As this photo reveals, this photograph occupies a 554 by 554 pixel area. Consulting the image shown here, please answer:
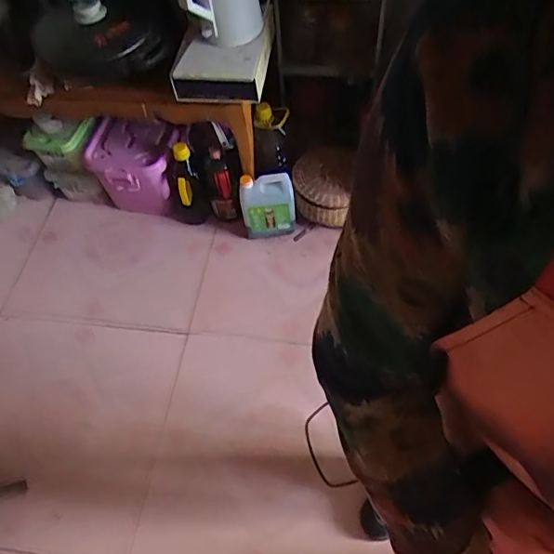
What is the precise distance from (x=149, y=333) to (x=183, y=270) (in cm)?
29.8

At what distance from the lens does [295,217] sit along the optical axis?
161.4 cm

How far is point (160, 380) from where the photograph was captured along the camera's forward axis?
4.533 feet

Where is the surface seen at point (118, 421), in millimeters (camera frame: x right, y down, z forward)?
(-399, 364, 1316)

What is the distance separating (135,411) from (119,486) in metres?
0.184

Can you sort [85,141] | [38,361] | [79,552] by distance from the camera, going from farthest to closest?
[85,141] > [38,361] > [79,552]

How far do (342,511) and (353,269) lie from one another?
3.375 ft

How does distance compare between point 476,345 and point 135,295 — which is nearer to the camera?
point 476,345

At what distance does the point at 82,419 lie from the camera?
4.329 ft

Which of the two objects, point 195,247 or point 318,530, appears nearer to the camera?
point 318,530

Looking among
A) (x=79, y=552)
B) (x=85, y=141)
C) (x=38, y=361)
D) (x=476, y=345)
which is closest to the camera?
(x=476, y=345)

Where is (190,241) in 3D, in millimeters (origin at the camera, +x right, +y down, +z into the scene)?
(-279, -115, 1675)

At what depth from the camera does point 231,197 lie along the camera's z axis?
162.2 cm

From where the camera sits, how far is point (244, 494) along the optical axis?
48.10 inches

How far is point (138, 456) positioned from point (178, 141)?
0.901m

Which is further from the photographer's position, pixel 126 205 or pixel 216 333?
pixel 126 205

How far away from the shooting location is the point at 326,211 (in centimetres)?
152.7

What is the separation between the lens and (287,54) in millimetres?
1552

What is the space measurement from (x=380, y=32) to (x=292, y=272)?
0.746 metres

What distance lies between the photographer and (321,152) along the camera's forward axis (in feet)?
5.216

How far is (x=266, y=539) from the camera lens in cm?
117.4

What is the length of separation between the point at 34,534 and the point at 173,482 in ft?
1.037

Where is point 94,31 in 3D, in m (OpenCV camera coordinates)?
(-0.395, -0.532, 1.129)
